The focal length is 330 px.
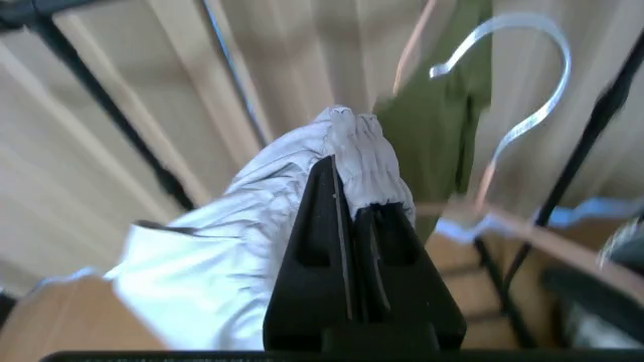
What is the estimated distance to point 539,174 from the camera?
0.897m

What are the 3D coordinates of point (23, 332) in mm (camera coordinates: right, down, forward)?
(-1260, 645, 1378)

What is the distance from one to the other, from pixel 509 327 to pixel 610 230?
498 mm

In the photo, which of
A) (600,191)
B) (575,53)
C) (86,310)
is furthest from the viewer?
(86,310)

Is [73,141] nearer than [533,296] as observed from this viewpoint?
Yes

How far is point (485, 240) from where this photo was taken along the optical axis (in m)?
1.216

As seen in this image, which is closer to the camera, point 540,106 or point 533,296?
point 540,106

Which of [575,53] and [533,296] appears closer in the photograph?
[575,53]

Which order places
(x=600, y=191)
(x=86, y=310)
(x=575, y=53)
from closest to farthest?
(x=575, y=53) < (x=600, y=191) < (x=86, y=310)

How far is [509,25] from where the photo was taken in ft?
1.867

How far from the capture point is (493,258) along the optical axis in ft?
3.847

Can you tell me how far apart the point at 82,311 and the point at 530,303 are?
174.7 cm

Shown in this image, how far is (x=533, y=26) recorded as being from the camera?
57.2 cm

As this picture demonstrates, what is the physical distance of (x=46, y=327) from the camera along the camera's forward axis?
4.497 feet

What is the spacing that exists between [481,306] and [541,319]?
0.176m

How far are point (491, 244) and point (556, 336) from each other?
0.335 m

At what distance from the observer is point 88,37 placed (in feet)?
1.849

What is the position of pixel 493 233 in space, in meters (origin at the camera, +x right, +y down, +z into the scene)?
(0.659, 0.198, 1.226)

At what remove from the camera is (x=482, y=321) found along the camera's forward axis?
41.80 inches

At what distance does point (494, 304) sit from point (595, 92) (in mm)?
722

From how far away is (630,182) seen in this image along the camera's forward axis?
924mm

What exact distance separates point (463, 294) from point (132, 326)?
1.281 m

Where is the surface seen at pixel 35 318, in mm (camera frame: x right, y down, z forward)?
(-1233, 597, 1403)
